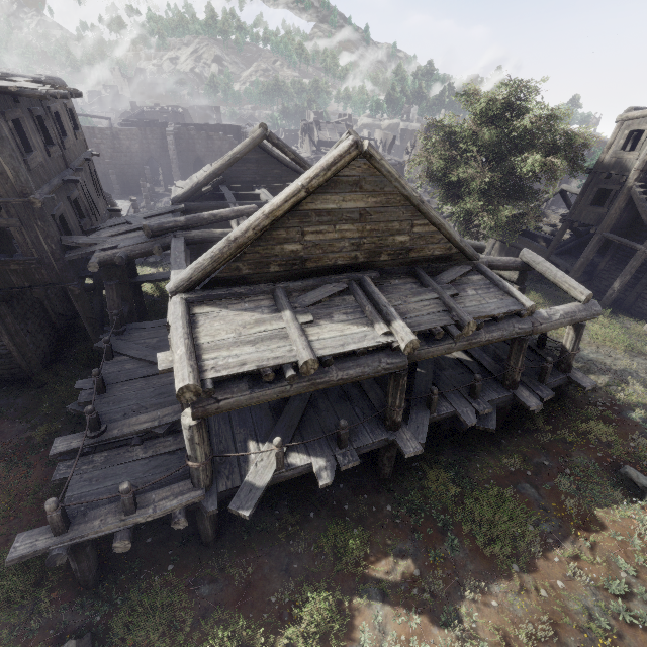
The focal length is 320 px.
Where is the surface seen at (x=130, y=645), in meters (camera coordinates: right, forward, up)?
(-3.52, 5.92, -5.89)

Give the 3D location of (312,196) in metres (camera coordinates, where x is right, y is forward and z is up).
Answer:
(-0.24, 7.17, 2.81)

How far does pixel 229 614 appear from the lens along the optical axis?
643 centimetres

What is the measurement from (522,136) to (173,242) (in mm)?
18189

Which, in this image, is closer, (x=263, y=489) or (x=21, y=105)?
(x=263, y=489)

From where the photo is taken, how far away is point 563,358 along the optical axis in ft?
34.0

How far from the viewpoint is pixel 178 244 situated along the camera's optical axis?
32.9ft

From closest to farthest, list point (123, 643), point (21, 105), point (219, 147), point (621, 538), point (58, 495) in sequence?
point (123, 643)
point (621, 538)
point (58, 495)
point (21, 105)
point (219, 147)

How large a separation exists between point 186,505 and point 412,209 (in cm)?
838

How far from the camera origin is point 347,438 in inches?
297

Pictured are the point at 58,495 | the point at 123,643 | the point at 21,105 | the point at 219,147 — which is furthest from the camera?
the point at 219,147

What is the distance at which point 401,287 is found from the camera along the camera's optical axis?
8.58 m

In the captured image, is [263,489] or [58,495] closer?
[263,489]

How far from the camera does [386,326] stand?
23.6ft

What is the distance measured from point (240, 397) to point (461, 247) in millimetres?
7450

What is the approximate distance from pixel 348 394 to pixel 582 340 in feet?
40.0

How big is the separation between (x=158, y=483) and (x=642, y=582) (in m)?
10.1

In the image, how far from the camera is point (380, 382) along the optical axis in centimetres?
963

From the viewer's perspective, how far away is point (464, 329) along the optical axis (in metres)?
7.72

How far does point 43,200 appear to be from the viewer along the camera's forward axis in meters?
9.64

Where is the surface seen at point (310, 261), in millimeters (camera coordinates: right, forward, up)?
(-312, 7996, 1537)

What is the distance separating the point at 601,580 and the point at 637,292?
18834mm
